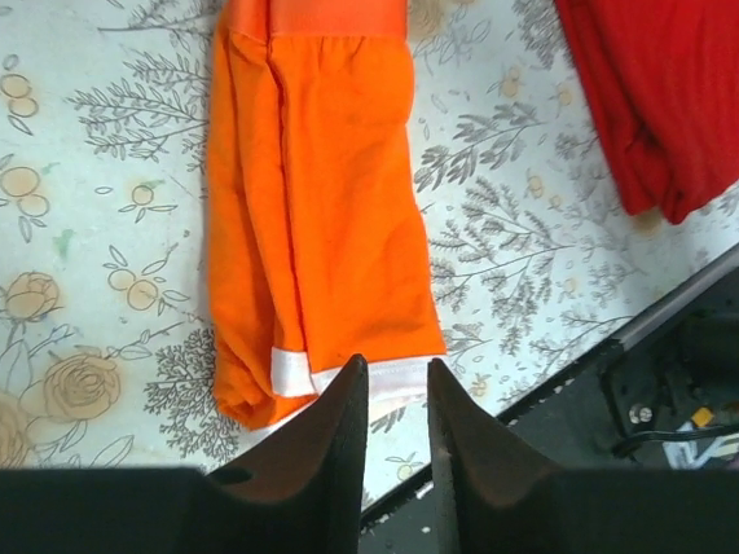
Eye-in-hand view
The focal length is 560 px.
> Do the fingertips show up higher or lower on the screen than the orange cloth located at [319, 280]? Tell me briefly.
The fingertips are lower in the frame.
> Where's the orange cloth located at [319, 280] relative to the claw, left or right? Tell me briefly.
Hmm, left.
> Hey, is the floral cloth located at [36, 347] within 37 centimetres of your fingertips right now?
Yep
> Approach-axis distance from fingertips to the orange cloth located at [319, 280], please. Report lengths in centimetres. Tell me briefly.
It's 8.1 centimetres.
